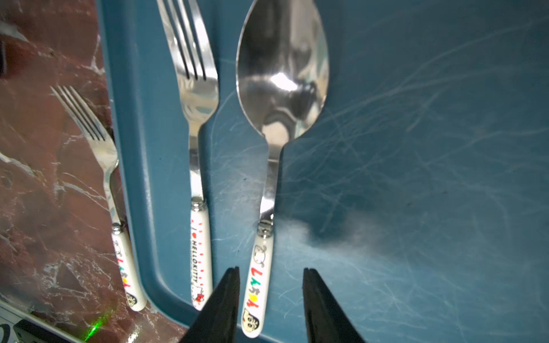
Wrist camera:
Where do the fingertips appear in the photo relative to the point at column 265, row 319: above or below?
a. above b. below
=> a
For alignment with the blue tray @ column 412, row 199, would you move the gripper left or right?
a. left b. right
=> b
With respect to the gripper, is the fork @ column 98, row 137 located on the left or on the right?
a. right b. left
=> b
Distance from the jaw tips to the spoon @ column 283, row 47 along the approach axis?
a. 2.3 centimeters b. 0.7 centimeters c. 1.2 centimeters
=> a
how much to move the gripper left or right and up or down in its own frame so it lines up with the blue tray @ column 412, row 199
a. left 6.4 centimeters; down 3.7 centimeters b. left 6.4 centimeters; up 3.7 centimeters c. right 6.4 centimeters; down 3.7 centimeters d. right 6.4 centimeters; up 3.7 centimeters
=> d
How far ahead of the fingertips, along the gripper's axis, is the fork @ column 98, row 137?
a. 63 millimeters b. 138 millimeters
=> a
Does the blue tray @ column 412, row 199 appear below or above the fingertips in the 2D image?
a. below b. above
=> b
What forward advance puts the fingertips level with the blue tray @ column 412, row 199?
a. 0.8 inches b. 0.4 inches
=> b
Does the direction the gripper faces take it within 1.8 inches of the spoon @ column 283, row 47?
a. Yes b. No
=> b
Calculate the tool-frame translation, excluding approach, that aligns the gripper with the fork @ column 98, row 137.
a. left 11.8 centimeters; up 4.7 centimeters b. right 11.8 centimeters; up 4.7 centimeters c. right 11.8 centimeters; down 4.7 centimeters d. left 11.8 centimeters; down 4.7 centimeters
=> a
